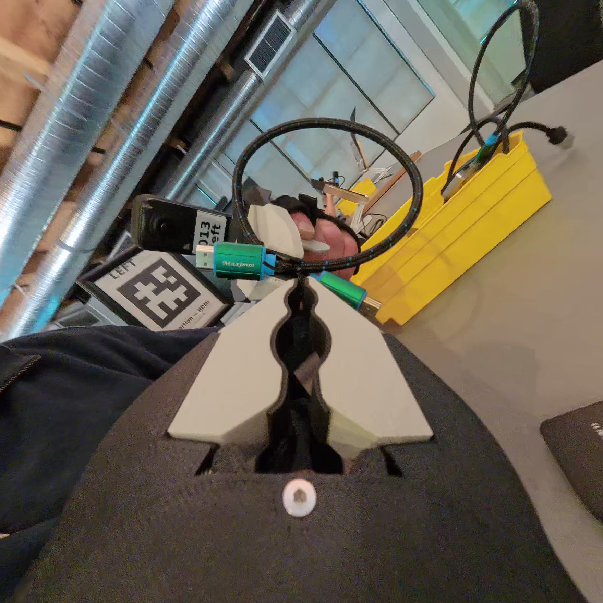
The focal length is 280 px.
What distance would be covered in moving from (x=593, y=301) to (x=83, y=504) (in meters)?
0.345

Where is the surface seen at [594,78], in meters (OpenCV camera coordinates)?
(0.580, -0.440, 0.566)

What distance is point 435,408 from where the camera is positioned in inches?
2.75

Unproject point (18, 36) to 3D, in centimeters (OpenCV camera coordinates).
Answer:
(-217.1, -202.2, 215.0)

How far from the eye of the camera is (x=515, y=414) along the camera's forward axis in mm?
218

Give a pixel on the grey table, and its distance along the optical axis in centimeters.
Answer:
[503,317], 29.9 centimeters

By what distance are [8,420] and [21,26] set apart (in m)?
3.431

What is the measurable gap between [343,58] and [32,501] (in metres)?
5.880

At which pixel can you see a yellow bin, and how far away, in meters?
[468,225], 0.388 meters

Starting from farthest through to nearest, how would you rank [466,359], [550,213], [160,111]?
1. [160,111]
2. [550,213]
3. [466,359]

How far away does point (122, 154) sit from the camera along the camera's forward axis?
2.961 m

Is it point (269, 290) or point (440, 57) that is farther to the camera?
point (440, 57)

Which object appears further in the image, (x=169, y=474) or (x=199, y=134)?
(x=199, y=134)

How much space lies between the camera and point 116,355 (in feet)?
1.140

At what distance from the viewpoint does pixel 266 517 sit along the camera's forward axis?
46mm

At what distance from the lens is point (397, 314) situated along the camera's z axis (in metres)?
0.436

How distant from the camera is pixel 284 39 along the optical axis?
3.681m

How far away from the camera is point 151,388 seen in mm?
73

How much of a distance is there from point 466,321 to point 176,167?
492.8 cm
